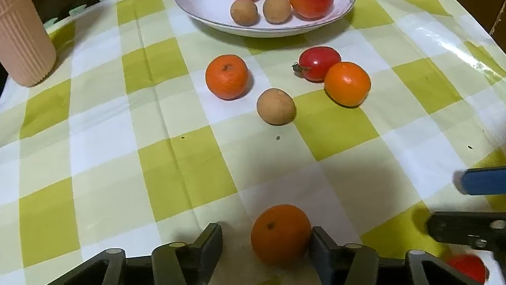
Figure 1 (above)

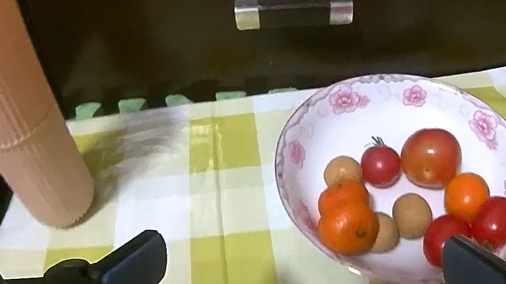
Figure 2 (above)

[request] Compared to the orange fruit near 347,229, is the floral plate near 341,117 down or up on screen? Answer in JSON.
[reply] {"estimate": "up"}
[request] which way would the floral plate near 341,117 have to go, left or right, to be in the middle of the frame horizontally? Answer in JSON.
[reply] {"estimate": "left"}
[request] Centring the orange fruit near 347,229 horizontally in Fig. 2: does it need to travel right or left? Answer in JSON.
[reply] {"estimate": "left"}
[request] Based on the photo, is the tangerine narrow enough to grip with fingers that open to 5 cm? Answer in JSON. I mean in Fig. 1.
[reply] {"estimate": true}
